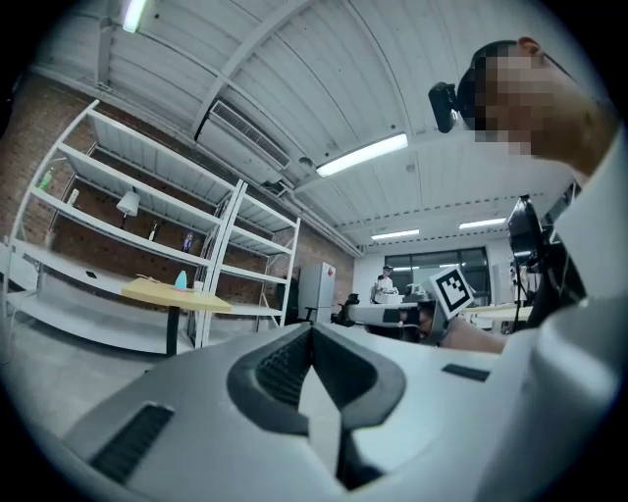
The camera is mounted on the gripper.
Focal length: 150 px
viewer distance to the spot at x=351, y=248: 186.9 in
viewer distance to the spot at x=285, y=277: 108.5 in
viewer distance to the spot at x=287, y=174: 97.2 in
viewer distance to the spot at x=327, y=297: 109.3 in
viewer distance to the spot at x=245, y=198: 61.4 in
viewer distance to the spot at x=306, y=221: 131.6 in
